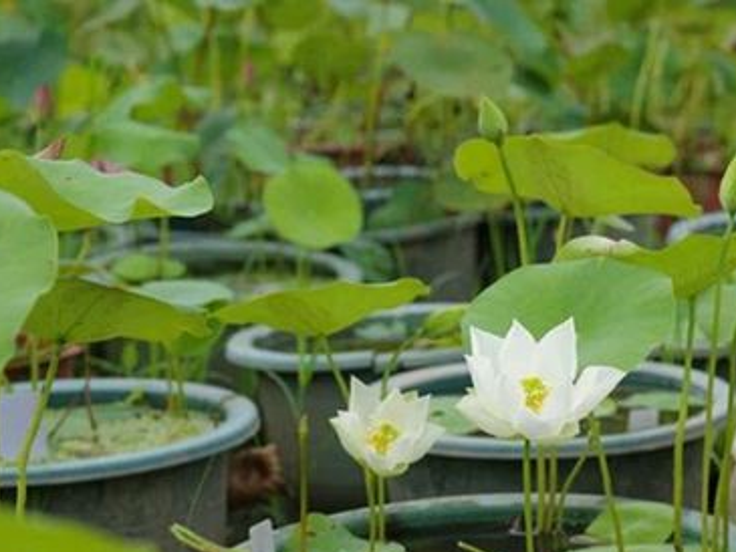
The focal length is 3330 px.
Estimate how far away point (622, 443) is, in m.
2.75
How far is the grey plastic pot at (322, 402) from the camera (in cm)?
323.0
